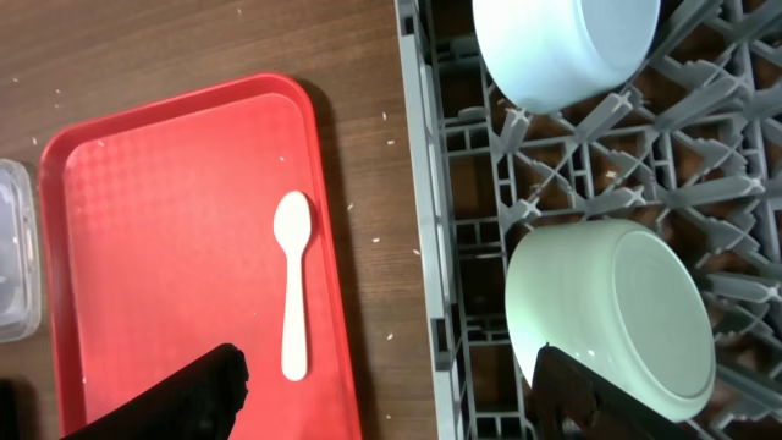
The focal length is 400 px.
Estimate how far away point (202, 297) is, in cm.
35.9
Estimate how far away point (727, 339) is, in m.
0.27
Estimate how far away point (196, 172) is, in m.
0.37
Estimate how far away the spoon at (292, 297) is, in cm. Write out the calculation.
Actual size ≈ 15.7 cm
Edges: (292, 192), (292, 380)
Size in the image = 380 - 192 = 188 px
Distance from the camera = focal length · actual size / size in the image = 400 · 15.7 / 188 = 33.4 cm
